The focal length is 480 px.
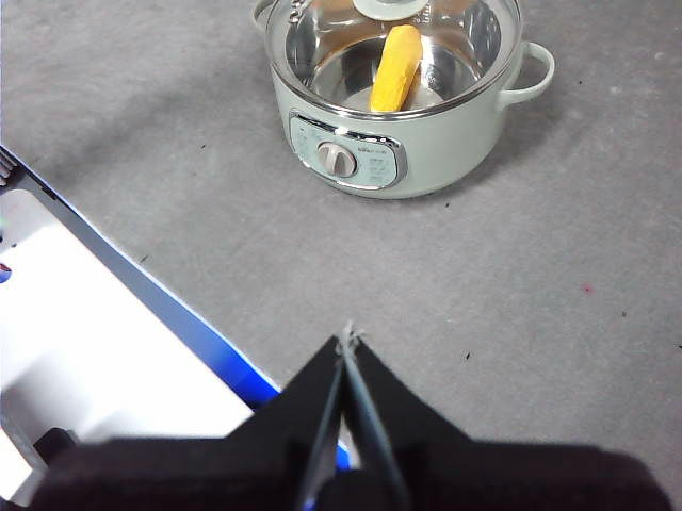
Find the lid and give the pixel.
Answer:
(405, 26)

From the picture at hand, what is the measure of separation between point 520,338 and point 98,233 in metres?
0.444

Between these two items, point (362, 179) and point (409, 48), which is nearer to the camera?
point (362, 179)

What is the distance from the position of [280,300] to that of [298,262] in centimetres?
4.5

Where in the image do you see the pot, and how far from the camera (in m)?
(401, 116), 0.388 m

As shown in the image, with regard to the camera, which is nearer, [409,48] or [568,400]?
[568,400]

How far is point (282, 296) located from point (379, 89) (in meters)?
0.232

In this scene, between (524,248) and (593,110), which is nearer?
(524,248)

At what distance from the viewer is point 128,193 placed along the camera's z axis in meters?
0.542

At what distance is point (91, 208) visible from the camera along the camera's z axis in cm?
53.5

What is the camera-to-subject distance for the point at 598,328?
434 millimetres

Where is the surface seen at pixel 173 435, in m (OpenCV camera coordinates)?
(-0.151, 0.156, 0.412)

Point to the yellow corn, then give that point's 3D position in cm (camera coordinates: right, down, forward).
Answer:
[396, 69], at (4.8, -18.9, 49.2)

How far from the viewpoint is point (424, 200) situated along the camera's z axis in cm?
51.2

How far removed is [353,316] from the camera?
1.502 feet

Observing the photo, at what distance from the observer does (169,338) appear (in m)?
0.462

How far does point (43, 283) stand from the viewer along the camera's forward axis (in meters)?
0.497

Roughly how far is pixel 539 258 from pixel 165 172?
0.417 m

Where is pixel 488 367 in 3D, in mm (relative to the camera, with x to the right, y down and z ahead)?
(123, 101, 425)

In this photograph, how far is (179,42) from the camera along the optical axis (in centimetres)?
65.6
